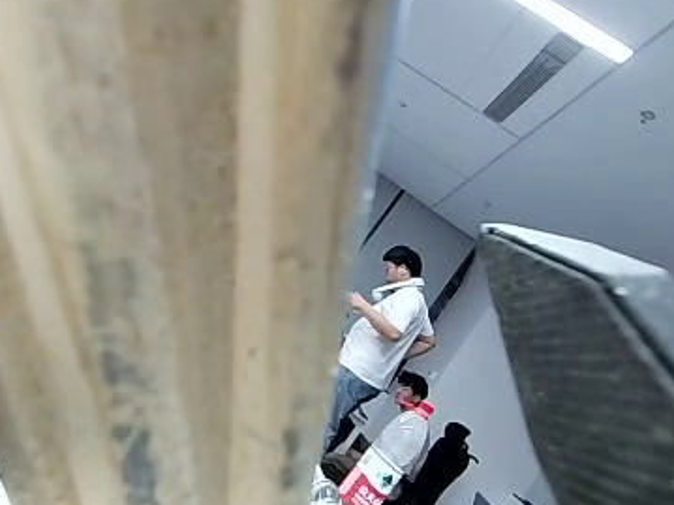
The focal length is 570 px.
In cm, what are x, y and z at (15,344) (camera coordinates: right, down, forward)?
(-3.3, 1.0, 5.6)

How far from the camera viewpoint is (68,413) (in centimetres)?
6.2

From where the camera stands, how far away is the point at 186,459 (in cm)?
6.8

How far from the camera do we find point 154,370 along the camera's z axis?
60mm

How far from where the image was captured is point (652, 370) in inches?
2.35

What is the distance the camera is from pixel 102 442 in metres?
0.064

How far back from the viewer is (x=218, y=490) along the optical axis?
7.2 cm

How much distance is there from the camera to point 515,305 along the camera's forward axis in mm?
88

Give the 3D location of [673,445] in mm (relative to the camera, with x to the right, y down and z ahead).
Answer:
(30, 17, 56)

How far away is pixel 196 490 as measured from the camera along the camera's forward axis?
7.1 cm

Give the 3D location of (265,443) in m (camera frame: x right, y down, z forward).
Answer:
(-0.009, 0.023, 0.070)

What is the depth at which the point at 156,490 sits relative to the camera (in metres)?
0.070
